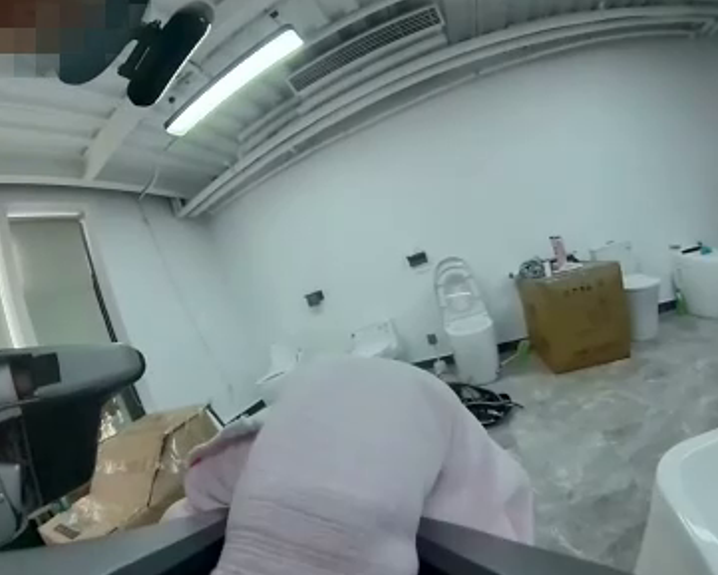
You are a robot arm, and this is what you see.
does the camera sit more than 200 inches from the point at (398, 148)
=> Nope.
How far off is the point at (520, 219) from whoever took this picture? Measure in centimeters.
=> 256
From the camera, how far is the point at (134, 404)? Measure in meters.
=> 2.09
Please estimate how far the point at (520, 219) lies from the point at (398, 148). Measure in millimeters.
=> 1242
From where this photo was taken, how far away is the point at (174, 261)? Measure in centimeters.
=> 285
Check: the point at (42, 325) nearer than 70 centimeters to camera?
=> Nope.
